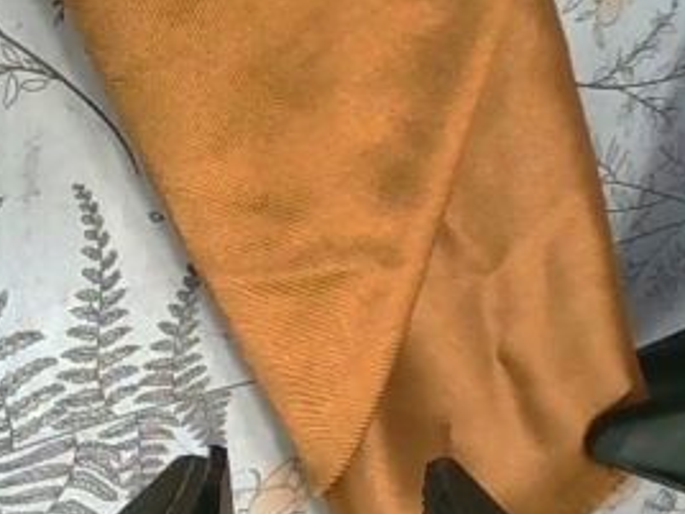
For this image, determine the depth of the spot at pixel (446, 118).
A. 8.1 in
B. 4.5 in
A
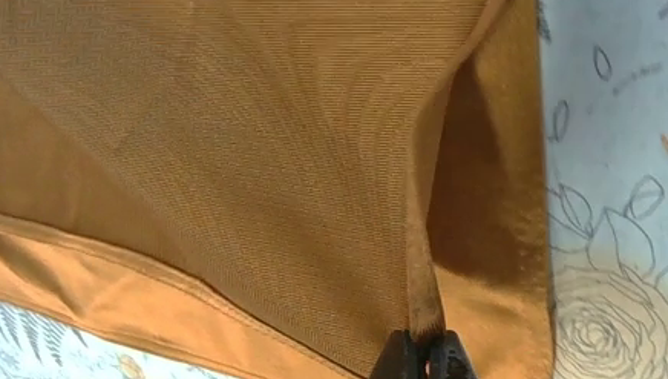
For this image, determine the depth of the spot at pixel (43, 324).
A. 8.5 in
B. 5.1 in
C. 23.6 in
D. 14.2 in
D
